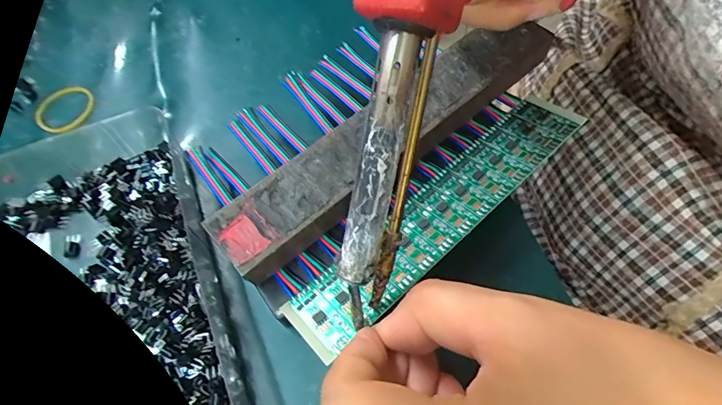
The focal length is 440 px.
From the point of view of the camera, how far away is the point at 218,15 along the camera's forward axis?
0.954 feet

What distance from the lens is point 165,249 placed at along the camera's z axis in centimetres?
20.6

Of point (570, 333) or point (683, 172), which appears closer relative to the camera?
point (570, 333)

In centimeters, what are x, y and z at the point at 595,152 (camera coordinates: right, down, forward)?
(12.9, -2.7, 24.1)

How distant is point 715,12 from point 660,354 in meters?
0.11

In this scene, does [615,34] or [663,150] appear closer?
[663,150]

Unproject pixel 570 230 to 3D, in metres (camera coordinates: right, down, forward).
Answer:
(0.122, 0.016, 0.253)

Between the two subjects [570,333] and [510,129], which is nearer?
[570,333]

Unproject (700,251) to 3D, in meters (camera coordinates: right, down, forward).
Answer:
(0.157, 0.023, 0.202)

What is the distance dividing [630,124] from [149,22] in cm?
29.7

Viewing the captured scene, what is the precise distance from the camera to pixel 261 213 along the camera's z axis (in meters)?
0.18

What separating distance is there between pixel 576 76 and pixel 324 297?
0.20 meters

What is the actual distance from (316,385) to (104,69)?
237mm

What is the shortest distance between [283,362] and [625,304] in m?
0.19

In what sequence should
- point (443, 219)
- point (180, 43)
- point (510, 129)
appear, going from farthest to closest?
point (180, 43), point (510, 129), point (443, 219)

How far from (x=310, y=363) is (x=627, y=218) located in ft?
0.57

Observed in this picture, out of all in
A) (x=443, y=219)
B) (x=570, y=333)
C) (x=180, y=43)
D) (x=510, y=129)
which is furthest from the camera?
(x=180, y=43)

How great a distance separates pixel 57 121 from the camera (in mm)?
260

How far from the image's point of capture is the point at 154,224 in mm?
212

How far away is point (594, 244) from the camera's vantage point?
0.24 meters

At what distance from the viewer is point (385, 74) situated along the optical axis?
13.6 cm

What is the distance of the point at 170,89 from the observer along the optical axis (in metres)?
0.26

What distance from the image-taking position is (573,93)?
258mm
